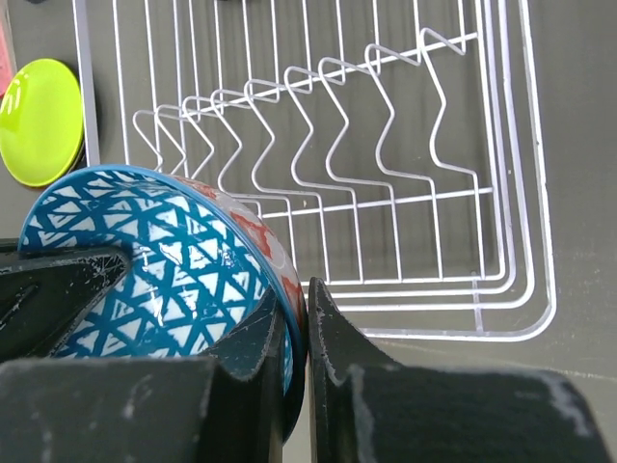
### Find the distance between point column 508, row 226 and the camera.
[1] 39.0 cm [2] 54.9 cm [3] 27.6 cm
[3]

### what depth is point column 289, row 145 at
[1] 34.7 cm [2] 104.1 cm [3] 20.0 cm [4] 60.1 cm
[1]

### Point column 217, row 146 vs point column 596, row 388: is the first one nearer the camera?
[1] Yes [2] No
[2]

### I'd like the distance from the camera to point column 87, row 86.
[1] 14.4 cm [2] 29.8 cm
[2]

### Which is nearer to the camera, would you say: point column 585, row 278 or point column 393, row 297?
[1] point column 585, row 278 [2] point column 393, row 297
[1]

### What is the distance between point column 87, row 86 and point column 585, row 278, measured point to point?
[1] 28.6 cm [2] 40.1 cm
[2]

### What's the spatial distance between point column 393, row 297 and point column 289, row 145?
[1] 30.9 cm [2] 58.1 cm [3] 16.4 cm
[3]

